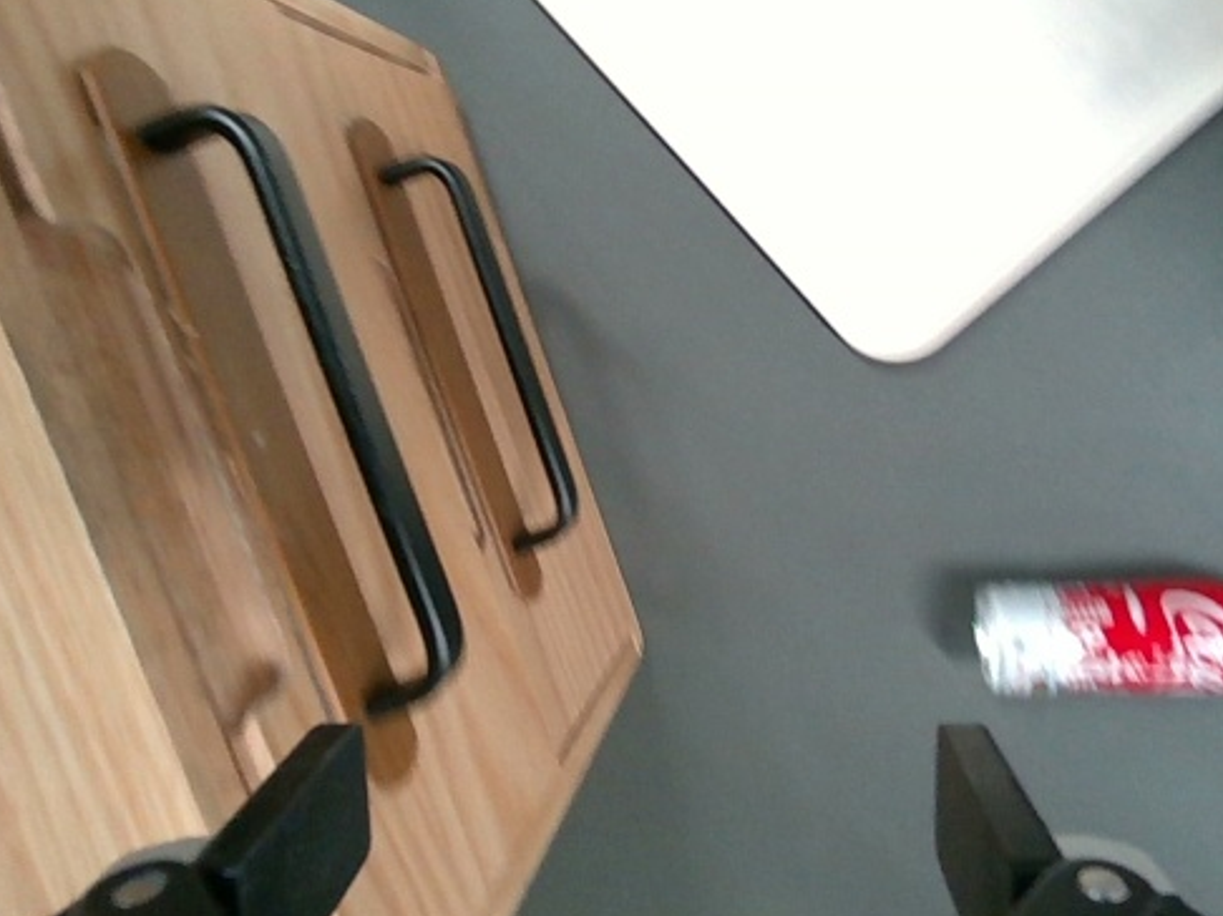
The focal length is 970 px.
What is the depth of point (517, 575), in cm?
41.0
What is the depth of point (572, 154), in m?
0.52
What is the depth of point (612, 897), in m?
0.59
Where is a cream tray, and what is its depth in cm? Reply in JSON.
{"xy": [892, 3], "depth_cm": 47.6}
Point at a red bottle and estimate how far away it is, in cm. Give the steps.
Position in the image: (1181, 637)
Endpoints: (1181, 576), (1183, 692)
Apparent size = sqrt((1183 - 1181)^2 + (692 - 576)^2) = 116 px
Actual size: about 5.7 cm
Distance = focal length * actual size / apparent size = 970 * 5.7 / 116 = 47.7 cm
